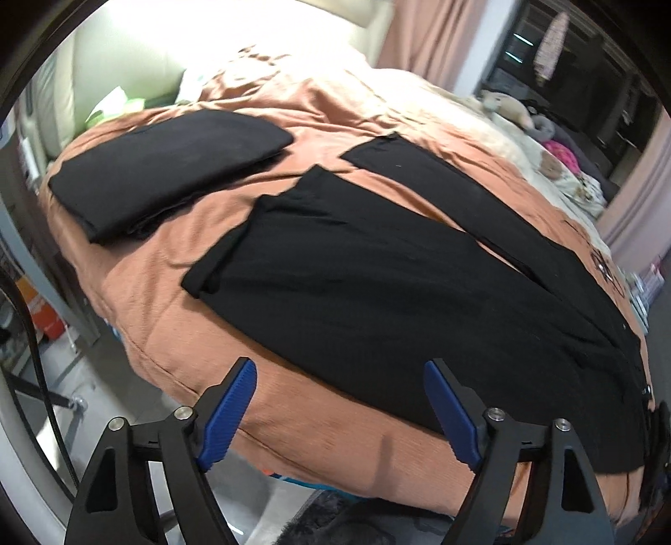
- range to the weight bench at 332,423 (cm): not visible
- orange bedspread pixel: 167,293
